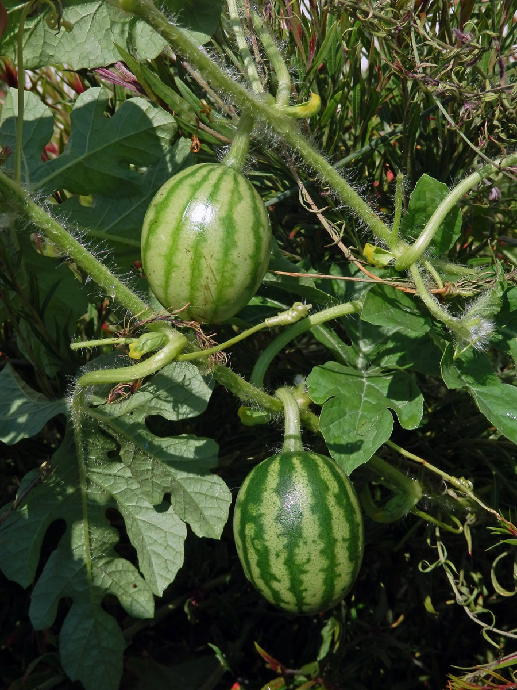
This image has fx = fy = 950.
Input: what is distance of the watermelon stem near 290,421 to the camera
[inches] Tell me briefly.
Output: The watermelon stem near 290,421 has a depth from the camera of 15.2 inches.
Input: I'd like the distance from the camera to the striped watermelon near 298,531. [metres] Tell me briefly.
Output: The camera is separated from the striped watermelon near 298,531 by 0.363 metres.
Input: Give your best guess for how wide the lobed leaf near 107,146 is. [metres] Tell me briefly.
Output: The lobed leaf near 107,146 has a width of 0.065 metres.
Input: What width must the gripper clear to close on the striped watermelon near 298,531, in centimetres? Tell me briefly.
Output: From the image, the width of the striped watermelon near 298,531 is estimated at 4.9 centimetres.
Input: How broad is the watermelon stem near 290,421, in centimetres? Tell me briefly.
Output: To fit around the watermelon stem near 290,421, the fingers should spread 0.6 centimetres.
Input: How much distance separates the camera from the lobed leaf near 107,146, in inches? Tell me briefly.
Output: The lobed leaf near 107,146 lies at roughly 16.1 inches from the camera.
